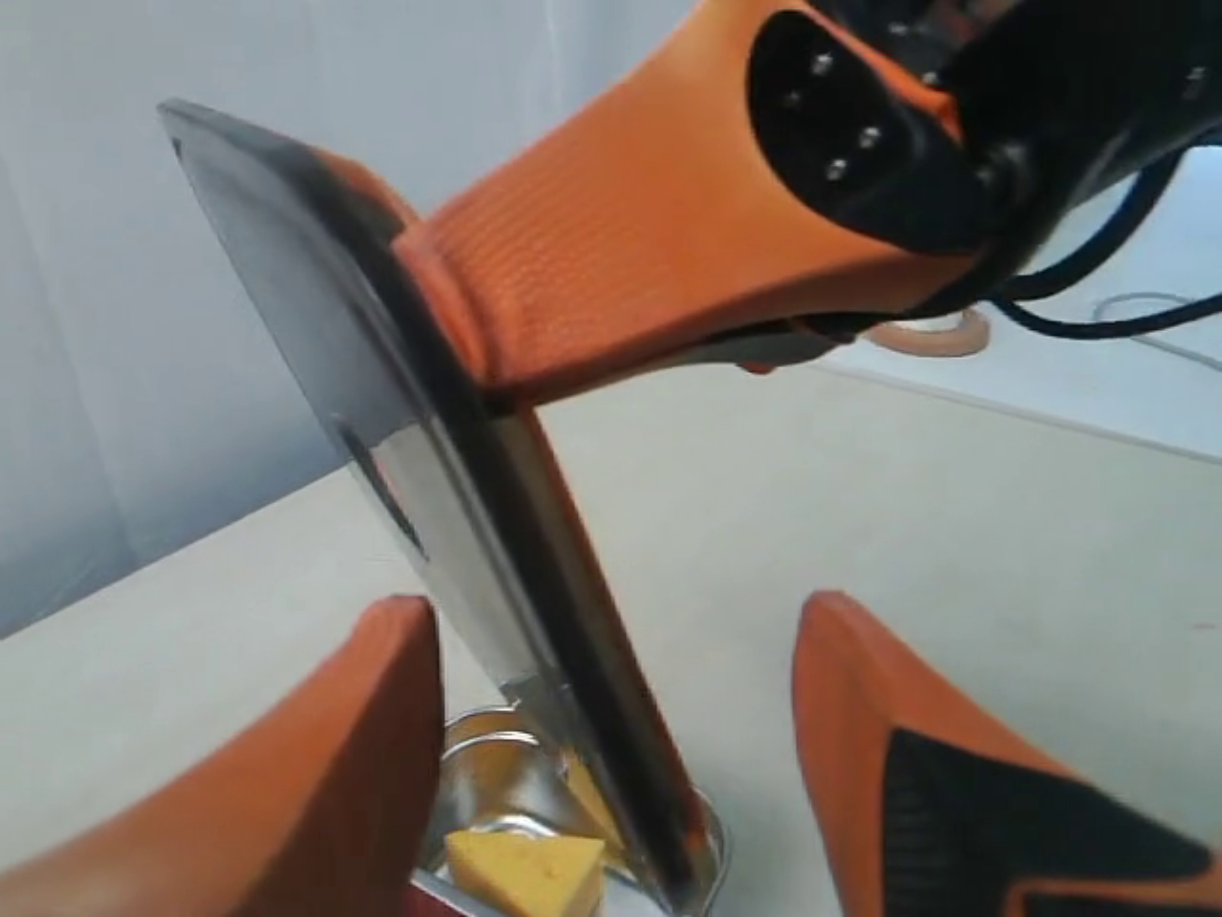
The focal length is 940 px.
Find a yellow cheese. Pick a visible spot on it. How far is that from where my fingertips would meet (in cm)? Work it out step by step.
Where the fingertips would meet: pixel (621, 667), depth ≈ 12.0 cm
Yellow cheese: pixel (526, 870), depth ≈ 41.0 cm
Ahead = object depth - fingertip depth = 41.0 - 12.0 = 29.0 cm
Right of the fingertips ≈ -3.7 cm
Down from the fingertips ≈ 16.5 cm
Total distance = √(ahead² + right² + down²) = √(29.0² + (-3.7)² + 16.5²) = 33.6 cm
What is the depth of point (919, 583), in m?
0.656
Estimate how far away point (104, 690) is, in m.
0.570
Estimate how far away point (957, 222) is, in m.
0.129
